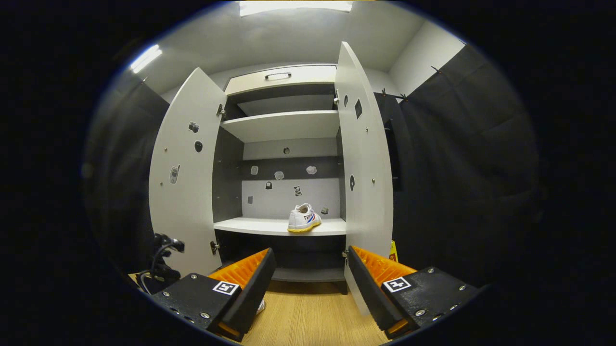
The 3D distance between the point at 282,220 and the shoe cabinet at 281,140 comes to 456 millimetres.
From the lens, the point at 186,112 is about 311 millimetres away.
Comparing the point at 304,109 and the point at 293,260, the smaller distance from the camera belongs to the point at 293,260.
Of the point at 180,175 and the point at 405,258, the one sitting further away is the point at 405,258.
